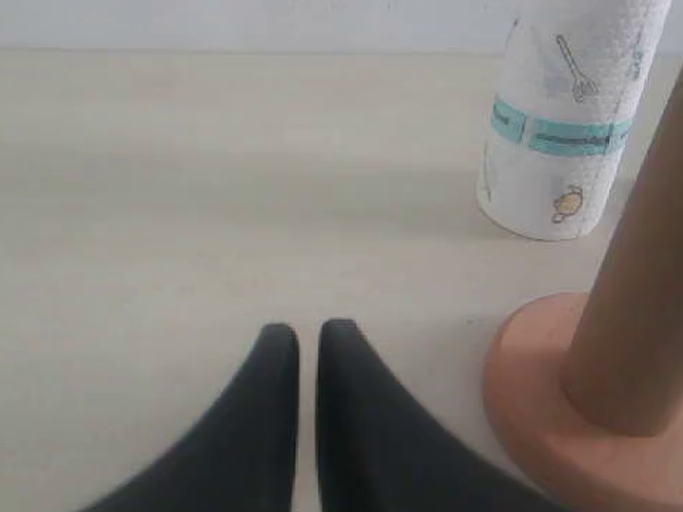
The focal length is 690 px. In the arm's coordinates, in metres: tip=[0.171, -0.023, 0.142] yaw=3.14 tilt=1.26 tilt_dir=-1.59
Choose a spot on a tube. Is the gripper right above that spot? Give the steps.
Tube: at (679, 207)
Spot straight below the gripper: below the picture
Offset right in the picture ≈ 0.132 m
Offset up in the picture ≈ 0.122 m
Picture right, in the arm's axes = (cos(yaw), sin(yaw)) = (cos(3.14), sin(3.14)) = (-1.000, 0.002)
Picture up, in the arm's axes = (-sin(yaw), cos(yaw)) = (-0.002, -1.000)
Move = offset right * picture right + offset up * picture up = 0.132 * (-1.000, 0.002) + 0.122 * (-0.002, -1.000) = (-0.132, -0.122) m
New position = tip + move = (0.171, -0.023) + (-0.132, -0.122) = (0.039, -0.145) m
Distance to move = sqrt((-0.132)^2 + (-0.122)^2) = 0.180 m
Lined up (within 0.02 m)? 0.180 >= 0.02, so no
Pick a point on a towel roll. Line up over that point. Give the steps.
Towel roll: at (573, 95)
Spot straight below the gripper: below the picture
Offset right in the picture ≈ 0.150 m
Offset up in the picture ≈ 0.272 m
Picture right, in the arm's axes = (cos(yaw), sin(yaw)) = (cos(3.14), sin(3.14)) = (-1.000, 0.002)
Picture up, in the arm's axes = (-sin(yaw), cos(yaw)) = (-0.002, -1.000)
Move = offset right * picture right + offset up * picture up = 0.150 * (-1.000, 0.002) + 0.272 * (-0.002, -1.000) = (-0.151, -0.272) m
New position = tip + move = (0.171, -0.023) + (-0.151, -0.272) = (0.020, -0.295) m
Distance to move = sqrt((-0.151)^2 + (-0.272)^2) = 0.311 m
Lined up before moving (within 0.02 m)? 0.311 >= 0.02, so no
